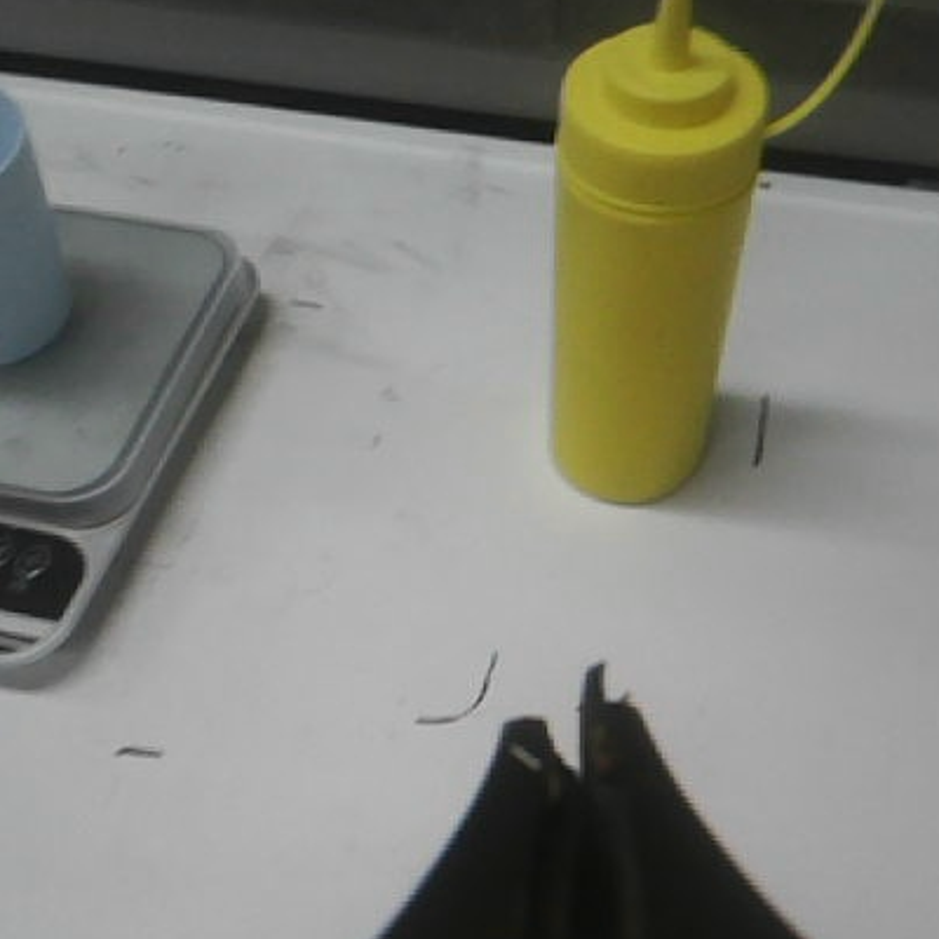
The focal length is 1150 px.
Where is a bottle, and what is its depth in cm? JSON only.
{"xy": [663, 102], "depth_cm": 32.1}
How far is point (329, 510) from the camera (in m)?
0.448
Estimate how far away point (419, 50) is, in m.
0.565
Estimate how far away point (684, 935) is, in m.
0.074
